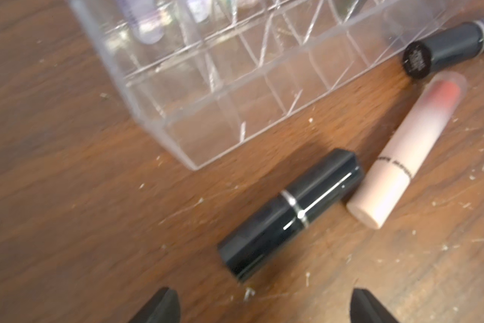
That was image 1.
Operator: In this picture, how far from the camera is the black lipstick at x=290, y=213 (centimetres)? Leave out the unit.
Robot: 11.6
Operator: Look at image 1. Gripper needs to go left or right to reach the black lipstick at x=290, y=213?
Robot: right
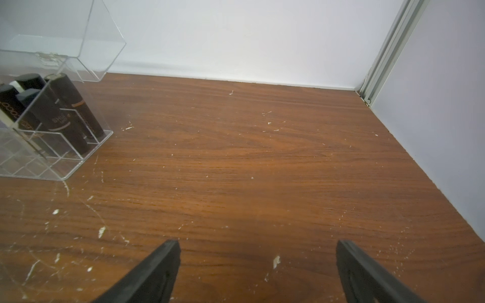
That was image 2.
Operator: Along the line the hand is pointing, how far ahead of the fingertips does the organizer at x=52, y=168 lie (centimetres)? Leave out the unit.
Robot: 11.3
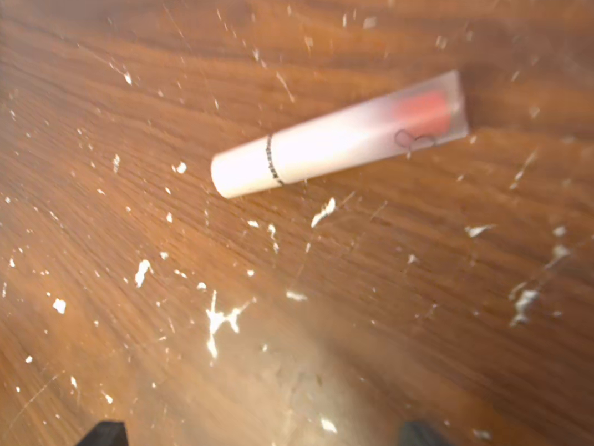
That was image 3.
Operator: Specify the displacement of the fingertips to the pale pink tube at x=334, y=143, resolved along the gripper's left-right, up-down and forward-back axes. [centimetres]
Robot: right by 3.1, up by 5.4 and forward by 6.6
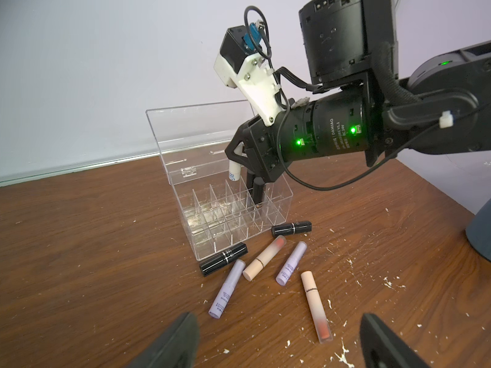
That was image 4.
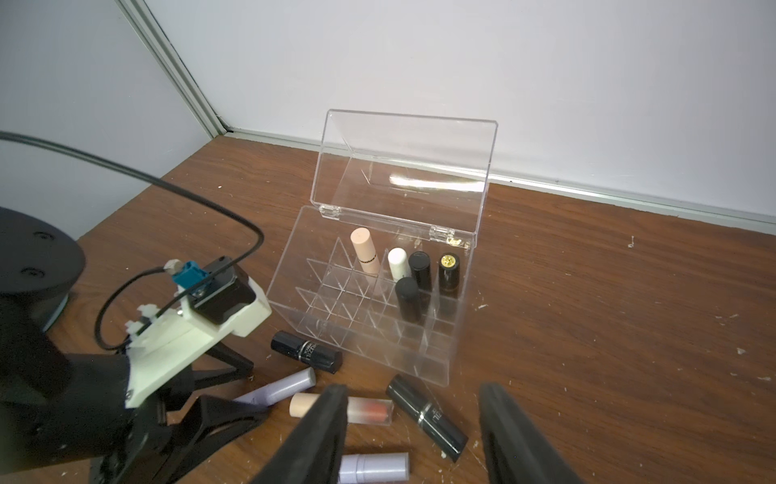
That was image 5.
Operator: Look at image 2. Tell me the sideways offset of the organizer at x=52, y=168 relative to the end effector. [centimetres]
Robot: left by 24.6
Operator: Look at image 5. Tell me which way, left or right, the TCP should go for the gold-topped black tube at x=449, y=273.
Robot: right
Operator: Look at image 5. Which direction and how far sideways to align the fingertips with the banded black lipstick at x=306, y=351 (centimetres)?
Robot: left by 10.0
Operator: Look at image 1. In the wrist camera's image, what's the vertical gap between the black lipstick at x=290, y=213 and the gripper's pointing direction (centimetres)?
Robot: up by 1.2
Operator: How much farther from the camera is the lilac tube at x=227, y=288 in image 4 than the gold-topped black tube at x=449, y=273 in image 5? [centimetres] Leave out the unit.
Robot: 4.2
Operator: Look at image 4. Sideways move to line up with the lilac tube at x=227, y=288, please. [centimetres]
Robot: left by 6.9
